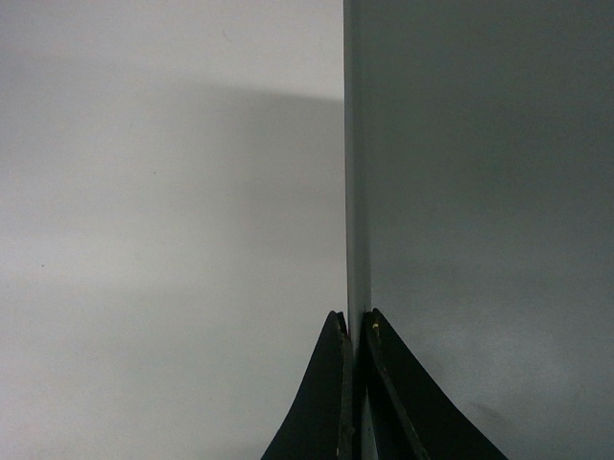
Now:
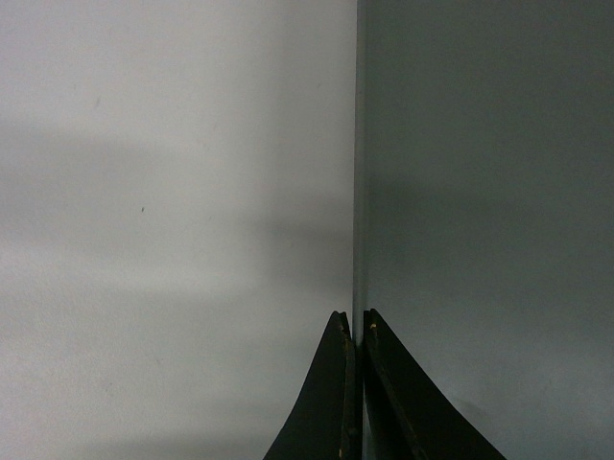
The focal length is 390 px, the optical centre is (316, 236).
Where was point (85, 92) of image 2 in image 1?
[149, 109]
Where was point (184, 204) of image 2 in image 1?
[199, 159]
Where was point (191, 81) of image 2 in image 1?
[202, 100]
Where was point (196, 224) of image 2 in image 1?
[205, 168]
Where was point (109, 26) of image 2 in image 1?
[160, 78]
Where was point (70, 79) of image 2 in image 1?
[141, 103]
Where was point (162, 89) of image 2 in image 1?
[187, 105]
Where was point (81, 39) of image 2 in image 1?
[146, 85]
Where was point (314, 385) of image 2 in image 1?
on the gripper
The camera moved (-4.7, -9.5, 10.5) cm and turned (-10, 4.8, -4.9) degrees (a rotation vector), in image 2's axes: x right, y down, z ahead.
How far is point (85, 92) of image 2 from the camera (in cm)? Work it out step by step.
Match in image 1: (149, 109)
Lens distortion: small
Without the rotation = (149, 109) rotated by (10, -4.8, 4.9) degrees = (109, 3)
Disparity in y = 3 - 92 = -89 px
Pixels from centre = 3 - 236 = -233 px
Depth = (focal length · move down - pixels from centre · move ahead) / disparity = (390 · (-9.5) - (-233) · 10.5) / (-89) = (-3705 - (-2446.5)) / (-89) = -1258.5 / (-89) = 14.1 cm
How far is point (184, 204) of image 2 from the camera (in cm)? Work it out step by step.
Match in image 1: (199, 159)
Lens distortion: small
Without the rotation = (199, 159) rotated by (10, -4.8, 4.9) degrees = (165, 69)
Disparity in y = 69 - 204 = -135 px
Pixels from centre = 69 - 236 = -167 px
Depth = (focal length · move down - pixels from centre · move ahead) / disparity = (390 · (-9.5) - (-167) · 10.5) / (-135) = (-3705 - (-1753.5)) / (-135) = -1951.5 / (-135) = 14.5 cm
